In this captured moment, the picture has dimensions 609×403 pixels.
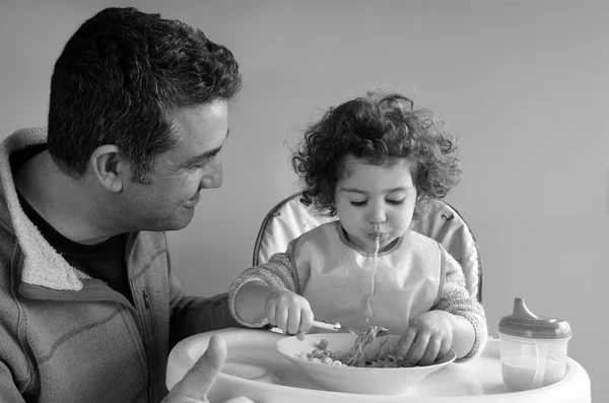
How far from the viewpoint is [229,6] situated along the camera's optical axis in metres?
2.16

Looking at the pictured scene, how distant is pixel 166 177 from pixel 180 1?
3.68 feet

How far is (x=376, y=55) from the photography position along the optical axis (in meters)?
2.04

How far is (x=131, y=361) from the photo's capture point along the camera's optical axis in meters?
1.36

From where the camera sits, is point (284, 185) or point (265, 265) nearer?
point (265, 265)

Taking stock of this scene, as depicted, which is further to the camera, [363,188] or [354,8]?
[354,8]

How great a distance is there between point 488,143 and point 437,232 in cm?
58

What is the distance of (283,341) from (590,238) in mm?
1308

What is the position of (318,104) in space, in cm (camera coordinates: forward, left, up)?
(209, -4, 32)

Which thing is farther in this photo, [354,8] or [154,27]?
[354,8]

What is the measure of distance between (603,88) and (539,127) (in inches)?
8.4

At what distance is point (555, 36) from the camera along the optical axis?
192 centimetres

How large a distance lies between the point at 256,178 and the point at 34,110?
30.6 inches

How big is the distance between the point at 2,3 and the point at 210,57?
1173 mm

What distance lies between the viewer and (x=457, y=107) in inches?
78.1

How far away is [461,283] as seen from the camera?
126 centimetres

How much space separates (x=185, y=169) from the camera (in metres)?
1.30

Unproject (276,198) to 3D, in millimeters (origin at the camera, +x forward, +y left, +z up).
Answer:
(2129, 93, 10)

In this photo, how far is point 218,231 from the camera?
221cm

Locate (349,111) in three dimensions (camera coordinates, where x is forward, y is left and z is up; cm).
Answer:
(131, -9, 19)

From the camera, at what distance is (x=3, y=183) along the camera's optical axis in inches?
48.0
